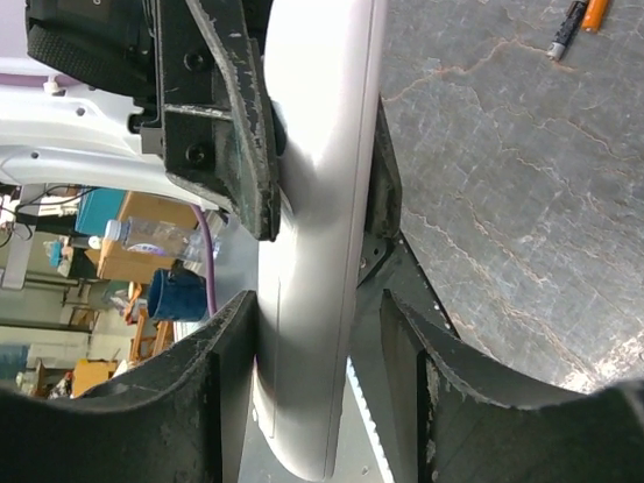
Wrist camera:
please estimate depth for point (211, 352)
0.094 m
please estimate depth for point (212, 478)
0.080 m
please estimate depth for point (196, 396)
0.074 m
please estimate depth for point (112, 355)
4.724 m
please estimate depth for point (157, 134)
0.163 m
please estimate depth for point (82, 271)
4.794 m
